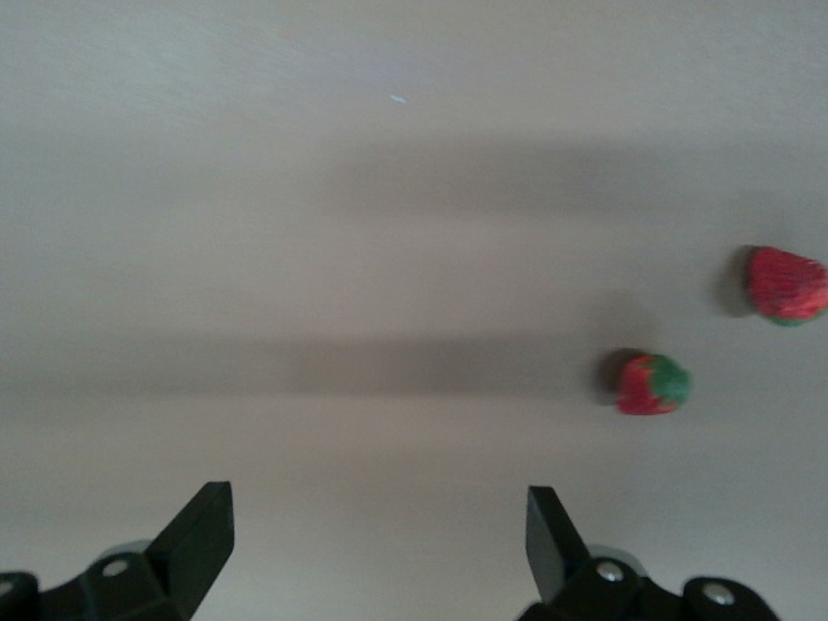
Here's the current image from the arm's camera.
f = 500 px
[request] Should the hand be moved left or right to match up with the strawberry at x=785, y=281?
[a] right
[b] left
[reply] [a] right
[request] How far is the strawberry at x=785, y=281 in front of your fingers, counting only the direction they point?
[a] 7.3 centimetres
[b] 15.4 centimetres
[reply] [a] 7.3 centimetres
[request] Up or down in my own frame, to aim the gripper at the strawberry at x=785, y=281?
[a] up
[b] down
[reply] [a] up
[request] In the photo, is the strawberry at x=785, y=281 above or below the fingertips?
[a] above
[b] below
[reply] [a] above
